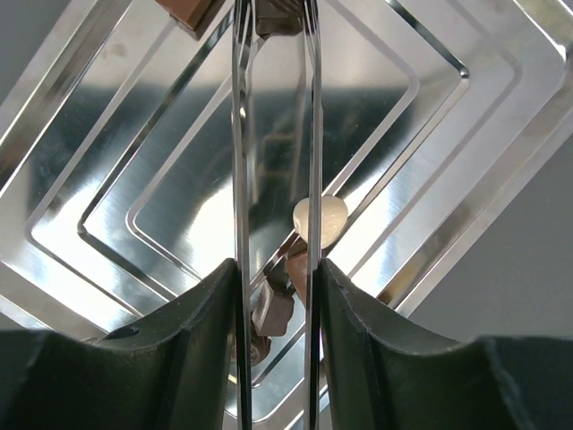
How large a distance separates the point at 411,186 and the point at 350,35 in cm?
9.5

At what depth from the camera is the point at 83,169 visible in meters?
0.20

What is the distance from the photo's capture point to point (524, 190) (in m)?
0.22

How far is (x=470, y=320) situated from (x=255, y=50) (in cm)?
21.8

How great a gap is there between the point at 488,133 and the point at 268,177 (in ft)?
0.45

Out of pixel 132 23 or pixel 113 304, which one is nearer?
pixel 132 23

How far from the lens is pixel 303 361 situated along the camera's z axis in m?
0.23

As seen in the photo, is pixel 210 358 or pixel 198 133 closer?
pixel 210 358

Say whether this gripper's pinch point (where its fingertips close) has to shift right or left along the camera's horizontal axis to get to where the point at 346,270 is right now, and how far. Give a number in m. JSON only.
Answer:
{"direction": "right", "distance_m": 0.042}

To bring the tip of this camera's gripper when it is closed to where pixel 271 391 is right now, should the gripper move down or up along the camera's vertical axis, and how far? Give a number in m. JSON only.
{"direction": "down", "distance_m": 0.097}

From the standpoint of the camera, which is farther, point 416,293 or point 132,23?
point 416,293

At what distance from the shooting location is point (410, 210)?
21.8 centimetres

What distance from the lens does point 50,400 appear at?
0.03 m

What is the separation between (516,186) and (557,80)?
0.07 meters

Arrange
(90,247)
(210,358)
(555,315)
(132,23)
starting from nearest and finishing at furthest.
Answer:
(210,358), (132,23), (90,247), (555,315)

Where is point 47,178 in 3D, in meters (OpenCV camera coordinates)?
(-0.140, -0.023, 0.204)

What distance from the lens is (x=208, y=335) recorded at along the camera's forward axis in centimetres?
8.4

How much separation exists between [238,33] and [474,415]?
0.671 feet

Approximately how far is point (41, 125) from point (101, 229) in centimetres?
6.7

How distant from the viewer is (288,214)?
0.21 meters

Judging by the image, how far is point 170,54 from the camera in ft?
0.64

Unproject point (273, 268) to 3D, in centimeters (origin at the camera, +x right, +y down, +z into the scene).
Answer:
(-0.8, 3.1, 22.0)

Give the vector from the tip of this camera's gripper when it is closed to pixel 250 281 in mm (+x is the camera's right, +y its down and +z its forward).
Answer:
(-19, 20, 73)

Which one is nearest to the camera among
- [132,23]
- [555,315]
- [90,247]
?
[132,23]

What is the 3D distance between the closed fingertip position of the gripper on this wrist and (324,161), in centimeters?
8.6

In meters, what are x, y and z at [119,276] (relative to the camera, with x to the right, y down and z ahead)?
(-0.104, 0.036, 0.217)

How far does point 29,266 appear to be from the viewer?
21.3cm
